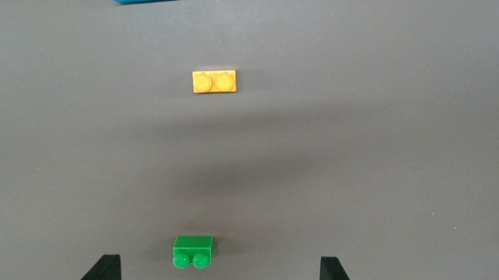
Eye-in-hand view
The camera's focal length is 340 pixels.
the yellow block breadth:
3.0 centimeters
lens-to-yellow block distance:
48.5 centimeters
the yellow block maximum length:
6.1 centimeters
